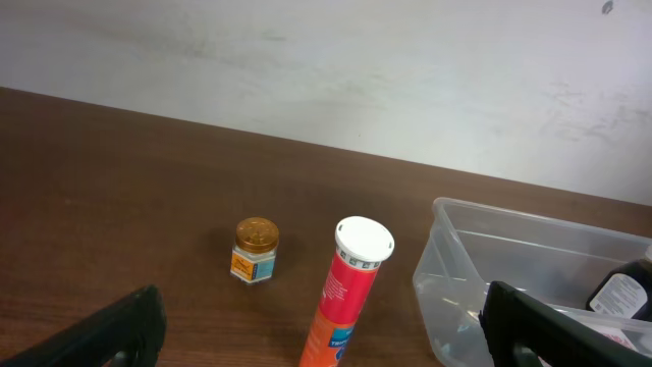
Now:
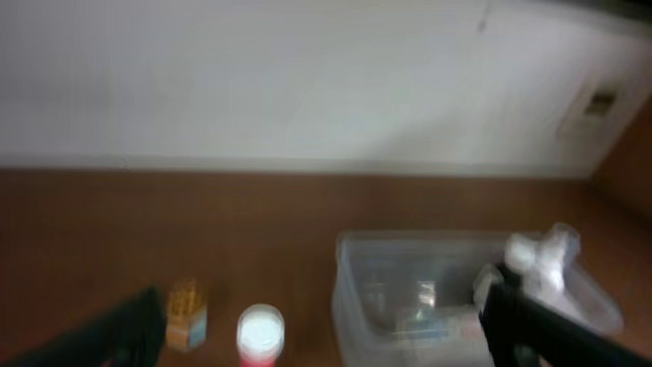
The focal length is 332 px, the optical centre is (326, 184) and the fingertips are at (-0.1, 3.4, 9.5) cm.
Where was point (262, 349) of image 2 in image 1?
[366, 256]
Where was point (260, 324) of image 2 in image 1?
[365, 228]
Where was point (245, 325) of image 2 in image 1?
[347, 225]
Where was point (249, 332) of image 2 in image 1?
[350, 235]
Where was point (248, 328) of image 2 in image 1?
[349, 229]
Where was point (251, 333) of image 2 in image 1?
[353, 236]
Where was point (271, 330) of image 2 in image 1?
[379, 236]
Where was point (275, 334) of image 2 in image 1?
[385, 241]
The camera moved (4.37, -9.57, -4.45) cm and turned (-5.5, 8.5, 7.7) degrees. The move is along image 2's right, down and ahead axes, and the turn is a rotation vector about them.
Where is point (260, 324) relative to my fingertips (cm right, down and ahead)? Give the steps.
Match in image 1: (365, 228)
Lens distortion: small
With the camera's turn undone = (365, 228) rotated by (5.5, -8.5, -7.7) degrees = (319, 193)
Parallax in y = 193 - 324 = -131 px
Pixels from centre = 193 - 184 = 9 px
Depth = (focal length * move down - pixels from centre * move ahead) / parallax = (332 * (-9.57) - 9 * (-4.45)) / (-131) = (-3177.24 - (-40.05)) / (-131) = -3137.19 / (-131) = 23.9 cm
Right of the camera = (x - centre x) * depth / focal length = (260 - 326) * 23.9 / 332 = -4.8 cm
Down from the camera = (y - centre y) * depth / focal length = (324 - 184) * 23.9 / 332 = 10.1 cm
Offset = (right, down, depth) - fingertips = (-4.8, 10.1, 23.9) - (-0.1, 3.4, 9.5) = (-4.7, 6.7, 14.4) cm
Would the fingertips close on that exact spot? no
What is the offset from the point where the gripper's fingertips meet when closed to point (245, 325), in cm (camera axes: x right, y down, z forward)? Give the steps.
Match in image 1: (347, 225)
Lens distortion: small
With the camera's turn undone = (347, 225) rotated by (5.5, -8.5, -7.7) degrees = (301, 193)
Parallax in y = 193 - 325 = -132 px
Pixels from centre = 193 - 184 = 9 px
Depth = (focal length * move down - pixels from centre * move ahead) / parallax = (332 * (-9.57) - 9 * (-4.45)) / (-132) = (-3177.24 - (-40.05)) / (-132) = -3137.19 / (-132) = 23.8 cm
Right of the camera = (x - centre x) * depth / focal length = (245 - 326) * 23.8 / 332 = -5.8 cm
Down from the camera = (y - centre y) * depth / focal length = (325 - 184) * 23.8 / 332 = 10.1 cm
Offset = (right, down, depth) - fingertips = (-5.8, 10.1, 23.8) - (-0.1, 3.4, 9.5) = (-5.7, 6.7, 14.3) cm
Would the fingertips close on that exact spot? no
